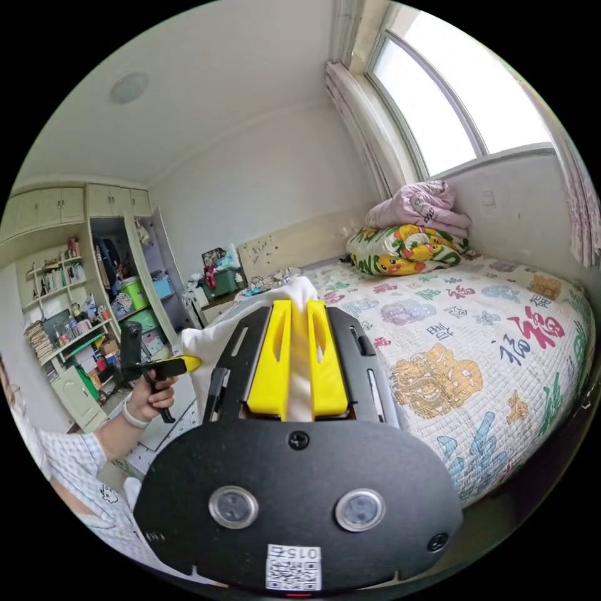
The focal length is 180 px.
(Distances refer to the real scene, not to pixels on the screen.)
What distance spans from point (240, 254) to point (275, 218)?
74.4 cm

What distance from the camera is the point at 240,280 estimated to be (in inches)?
96.10

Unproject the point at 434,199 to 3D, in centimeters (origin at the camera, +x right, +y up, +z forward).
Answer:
(85.6, 68.5, 81.6)

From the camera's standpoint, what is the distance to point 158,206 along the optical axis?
2283mm

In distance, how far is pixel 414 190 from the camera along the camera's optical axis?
0.883 metres

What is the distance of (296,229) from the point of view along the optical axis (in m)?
2.376

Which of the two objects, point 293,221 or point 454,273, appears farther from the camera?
point 293,221

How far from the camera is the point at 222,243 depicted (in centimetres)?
248.6

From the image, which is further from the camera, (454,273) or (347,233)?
(347,233)

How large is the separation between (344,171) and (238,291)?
2313 millimetres

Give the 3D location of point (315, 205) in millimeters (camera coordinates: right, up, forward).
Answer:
(207, 1432, 2282)

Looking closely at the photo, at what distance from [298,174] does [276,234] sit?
3.173ft

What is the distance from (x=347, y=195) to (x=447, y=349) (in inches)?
100.09

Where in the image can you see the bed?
(476, 325)

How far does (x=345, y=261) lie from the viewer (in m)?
2.032

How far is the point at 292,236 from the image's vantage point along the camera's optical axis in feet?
7.865

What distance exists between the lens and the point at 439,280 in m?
0.755
